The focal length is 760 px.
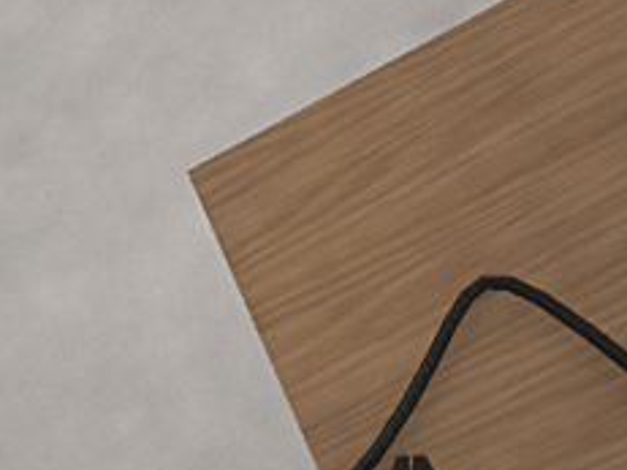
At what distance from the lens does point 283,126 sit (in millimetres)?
239

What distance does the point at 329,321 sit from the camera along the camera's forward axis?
20.4cm

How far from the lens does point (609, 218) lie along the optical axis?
196 millimetres

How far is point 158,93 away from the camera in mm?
259

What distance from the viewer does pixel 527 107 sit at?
218mm

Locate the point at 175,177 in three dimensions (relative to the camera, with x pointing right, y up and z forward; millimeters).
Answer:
(-43, 17, 241)

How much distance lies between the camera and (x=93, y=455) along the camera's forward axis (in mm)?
205

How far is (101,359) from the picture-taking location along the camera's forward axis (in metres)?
0.218

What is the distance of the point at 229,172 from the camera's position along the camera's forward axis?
236 millimetres

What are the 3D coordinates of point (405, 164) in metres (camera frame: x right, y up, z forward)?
(0.027, 0.020, 0.221)

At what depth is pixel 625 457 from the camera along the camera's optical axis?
0.168 m
